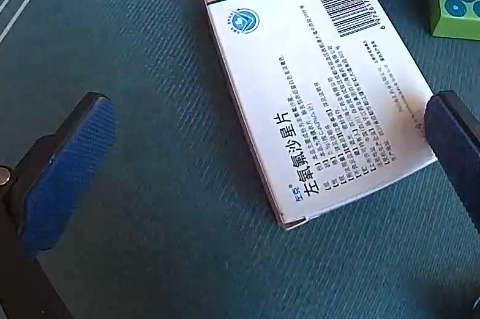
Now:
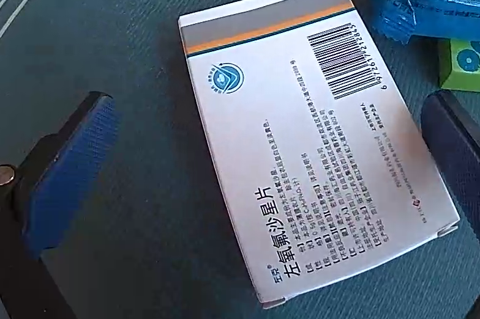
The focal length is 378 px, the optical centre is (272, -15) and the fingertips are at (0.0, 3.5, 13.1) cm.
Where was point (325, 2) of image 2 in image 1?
out of view
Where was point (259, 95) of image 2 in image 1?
[273, 35]
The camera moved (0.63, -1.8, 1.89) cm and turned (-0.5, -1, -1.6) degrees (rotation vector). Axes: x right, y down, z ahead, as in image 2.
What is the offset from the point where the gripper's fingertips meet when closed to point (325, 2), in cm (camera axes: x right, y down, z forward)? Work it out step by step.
In image 1: out of view, so can't triangulate
Depth by eye ≈ 13.7 cm
Right of the camera = (x - centre x) × depth / focal length = (325 - 272) × 13.7 / 378 = 1.9 cm
Down from the camera = (y - centre y) × depth / focal length = (2 - (-15)) × 13.7 / 378 = 0.6 cm
From the fingertips = (right, down, depth) - fingertips = (1.9, 0.6, 13.7) - (0.0, 3.5, 13.1) = (1.9, -2.9, 0.6) cm
Is that point where the fingertips would close? no
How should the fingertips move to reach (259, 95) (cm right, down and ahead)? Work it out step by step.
In image 1: (273, 35)
Lens distortion: small
With the camera's turn undone = (273, 35) rotated by (0.5, 1, 1.6) degrees = (278, 32)
Disparity in y = 32 - 95 = -63 px
Pixels from centre = 32 - (-15) = 47 px
Depth = (focal length × move down - pixels from centre × move ahead) / disparity = (378 × (-1.8) - 47 × 1.89) / (-63) = (-680.4 - 88.83) / (-63) = -769.23 / (-63) = 12.2 cm
Right of the camera ≈ -0.5 cm
Down from the camera ≈ 3.7 cm
From the fingertips = (right, down, depth) - fingertips = (-0.5, 3.7, 12.2) - (0.0, 3.5, 13.1) = (-0.5, 0.2, -0.9) cm
Is that point where the fingertips would close? yes
